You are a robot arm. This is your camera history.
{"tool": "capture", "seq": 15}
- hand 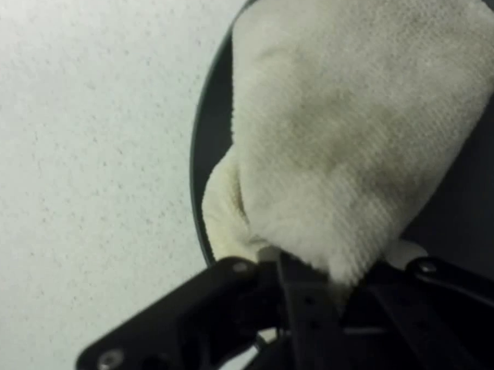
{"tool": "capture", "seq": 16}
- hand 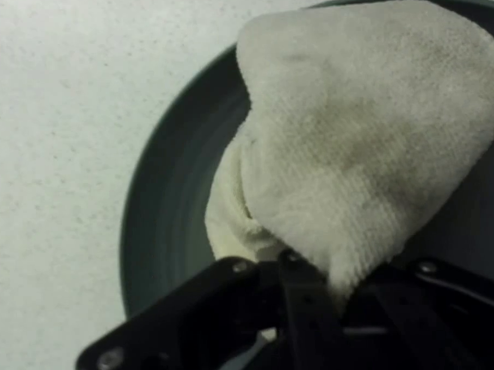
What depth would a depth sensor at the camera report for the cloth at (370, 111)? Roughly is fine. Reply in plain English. The picture puts the cloth at (370, 111) at a depth of 0.13 metres.
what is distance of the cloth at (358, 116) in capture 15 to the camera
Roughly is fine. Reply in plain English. Seen from the camera, the cloth at (358, 116) in capture 15 lies at a depth of 0.13 metres.
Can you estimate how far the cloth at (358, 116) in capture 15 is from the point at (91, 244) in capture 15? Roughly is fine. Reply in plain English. The segment joining the point at (91, 244) in capture 15 and the cloth at (358, 116) in capture 15 has a length of 0.23 metres.
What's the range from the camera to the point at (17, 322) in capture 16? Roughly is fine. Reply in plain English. The point at (17, 322) in capture 16 lies at roughly 0.29 metres from the camera.
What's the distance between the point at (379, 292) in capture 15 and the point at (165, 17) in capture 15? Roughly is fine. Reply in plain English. Straight-line distance, the point at (379, 292) in capture 15 to the point at (165, 17) in capture 15: 0.20 metres.
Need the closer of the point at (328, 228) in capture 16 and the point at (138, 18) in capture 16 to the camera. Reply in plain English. The nearer to the camera, of the point at (328, 228) in capture 16 and the point at (138, 18) in capture 16, is the point at (328, 228) in capture 16.
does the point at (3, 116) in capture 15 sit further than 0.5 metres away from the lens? No.
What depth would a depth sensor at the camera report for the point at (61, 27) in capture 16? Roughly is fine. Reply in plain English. Looking through the camera, the point at (61, 27) in capture 16 is about 0.28 metres away.
